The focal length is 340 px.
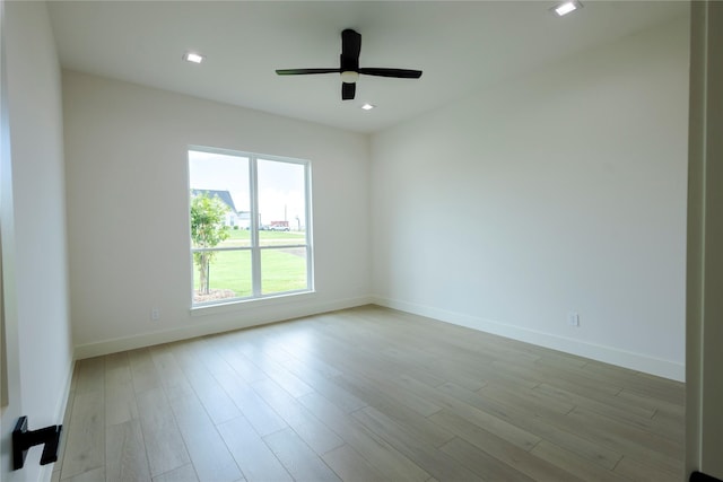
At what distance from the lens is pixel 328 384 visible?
280 centimetres

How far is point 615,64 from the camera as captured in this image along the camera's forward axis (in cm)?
302

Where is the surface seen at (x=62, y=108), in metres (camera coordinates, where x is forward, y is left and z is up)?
(3.28, 2.90, 1.28)

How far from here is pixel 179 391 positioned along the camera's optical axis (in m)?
2.70

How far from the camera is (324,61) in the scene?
130 inches

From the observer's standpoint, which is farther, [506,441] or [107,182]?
[107,182]

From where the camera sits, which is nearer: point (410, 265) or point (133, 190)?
point (133, 190)

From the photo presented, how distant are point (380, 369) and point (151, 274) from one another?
2.74 m

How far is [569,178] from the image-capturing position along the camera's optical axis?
3.35 m

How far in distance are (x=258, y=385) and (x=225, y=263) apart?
2088 millimetres

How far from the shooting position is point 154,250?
3809mm

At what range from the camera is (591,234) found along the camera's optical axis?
321cm

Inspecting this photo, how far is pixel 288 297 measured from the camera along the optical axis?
4.87m

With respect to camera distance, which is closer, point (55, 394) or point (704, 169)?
point (704, 169)

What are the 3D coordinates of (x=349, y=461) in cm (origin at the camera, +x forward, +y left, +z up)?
(188, 7, -123)

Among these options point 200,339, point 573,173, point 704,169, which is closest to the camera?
point 704,169

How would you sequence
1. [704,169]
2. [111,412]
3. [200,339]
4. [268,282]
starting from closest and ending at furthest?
[704,169], [111,412], [200,339], [268,282]

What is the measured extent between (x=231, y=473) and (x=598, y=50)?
435 cm

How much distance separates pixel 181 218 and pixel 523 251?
394cm

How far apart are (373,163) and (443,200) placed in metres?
1.64

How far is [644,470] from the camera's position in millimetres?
1774

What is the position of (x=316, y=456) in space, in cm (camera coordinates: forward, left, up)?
(192, 25, -122)

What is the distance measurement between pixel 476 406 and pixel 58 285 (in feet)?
10.5
